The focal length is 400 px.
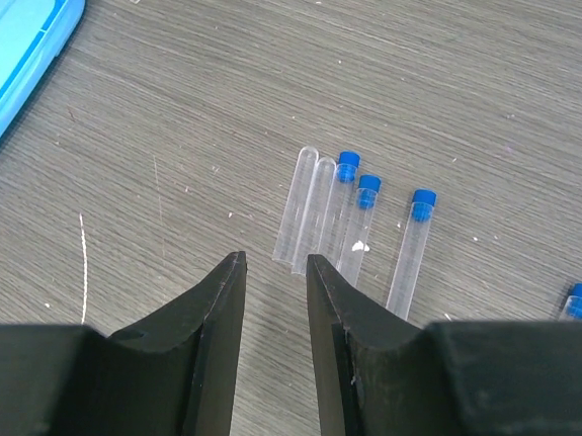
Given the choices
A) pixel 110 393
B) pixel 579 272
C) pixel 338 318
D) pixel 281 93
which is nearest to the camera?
pixel 110 393

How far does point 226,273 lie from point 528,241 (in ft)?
0.642

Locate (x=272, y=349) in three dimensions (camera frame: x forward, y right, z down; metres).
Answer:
(0.228, -0.010, 0.075)

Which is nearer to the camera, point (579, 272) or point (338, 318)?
point (338, 318)

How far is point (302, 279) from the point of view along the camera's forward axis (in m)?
0.237

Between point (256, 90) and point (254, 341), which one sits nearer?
point (254, 341)

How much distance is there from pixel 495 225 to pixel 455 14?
15.3cm

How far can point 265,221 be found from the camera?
9.79 inches

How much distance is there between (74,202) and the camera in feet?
0.859

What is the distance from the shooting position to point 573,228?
0.233 meters

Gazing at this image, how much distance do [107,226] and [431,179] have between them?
0.209m

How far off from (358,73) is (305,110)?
0.151ft

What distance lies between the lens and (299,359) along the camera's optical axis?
225mm

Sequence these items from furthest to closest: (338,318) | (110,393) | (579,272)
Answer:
(579,272)
(338,318)
(110,393)

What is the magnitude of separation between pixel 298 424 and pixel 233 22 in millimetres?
272

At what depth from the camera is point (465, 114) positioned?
258 mm

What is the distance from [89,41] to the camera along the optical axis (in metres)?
0.297

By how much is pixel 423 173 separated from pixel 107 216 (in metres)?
0.205

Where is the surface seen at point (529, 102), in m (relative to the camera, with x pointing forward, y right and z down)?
(0.257, 0.154, -0.074)

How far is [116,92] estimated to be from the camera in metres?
0.283

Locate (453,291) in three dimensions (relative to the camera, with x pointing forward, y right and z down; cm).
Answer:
(22.9, 9.3, 4.2)

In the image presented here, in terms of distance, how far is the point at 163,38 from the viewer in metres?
0.293

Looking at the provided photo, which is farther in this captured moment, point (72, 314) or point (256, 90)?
point (256, 90)
